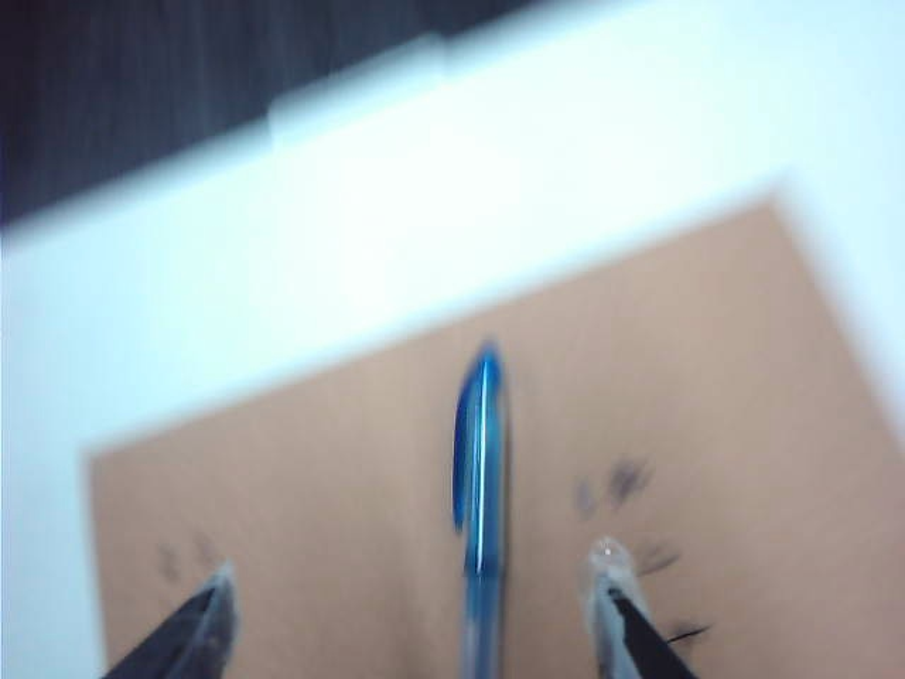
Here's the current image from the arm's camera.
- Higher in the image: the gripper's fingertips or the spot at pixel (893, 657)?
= the gripper's fingertips
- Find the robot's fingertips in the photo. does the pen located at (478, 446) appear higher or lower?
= higher
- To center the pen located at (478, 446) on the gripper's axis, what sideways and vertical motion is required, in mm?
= right 13 and down 52
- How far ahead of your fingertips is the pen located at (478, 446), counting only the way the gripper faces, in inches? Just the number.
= 3.6
